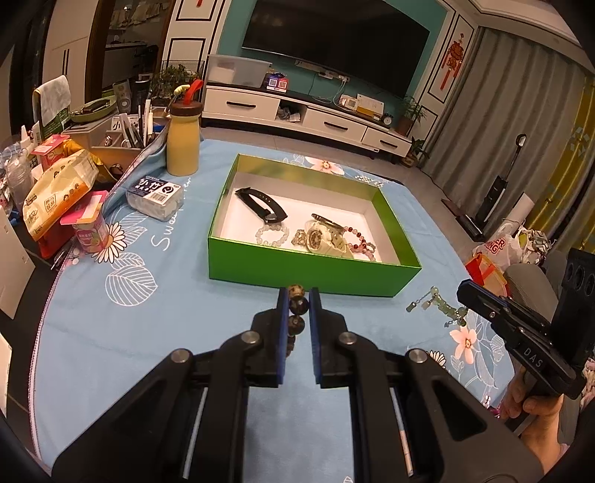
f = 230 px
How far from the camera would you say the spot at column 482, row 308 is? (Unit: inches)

5.3 inches

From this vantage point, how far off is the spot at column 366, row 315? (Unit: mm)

291 millimeters

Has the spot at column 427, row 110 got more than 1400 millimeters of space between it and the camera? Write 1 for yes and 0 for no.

1

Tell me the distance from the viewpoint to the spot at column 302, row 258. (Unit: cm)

24.4 centimeters

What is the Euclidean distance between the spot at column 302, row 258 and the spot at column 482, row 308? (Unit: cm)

18.6 centimeters

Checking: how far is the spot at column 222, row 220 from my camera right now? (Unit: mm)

319 millimeters

